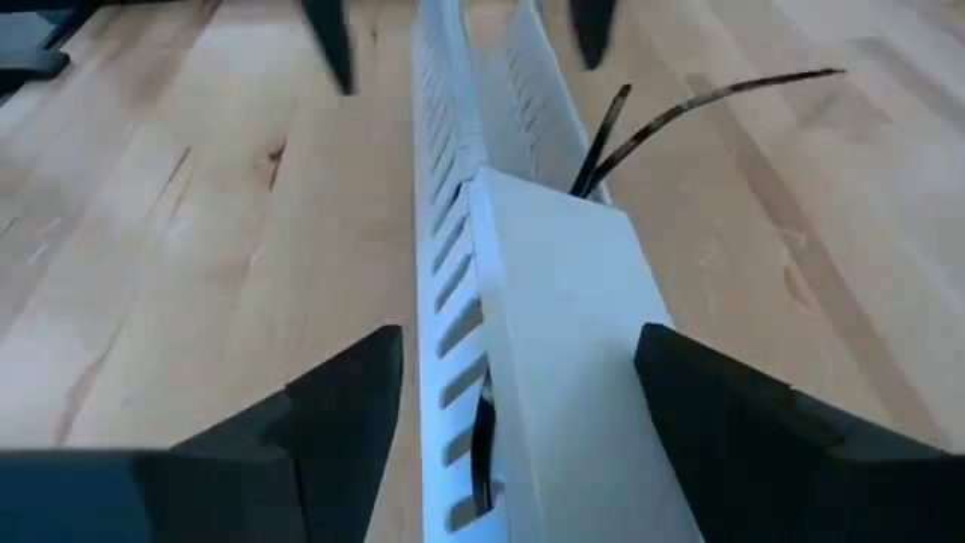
<question>For the flat white cover at [566, 340], what's the left/right correction for the gripper?</question>
<answer>8 mm right</answer>
<question>Depth to the flat white cover at [566, 340], please.</question>
<answer>101 mm</answer>
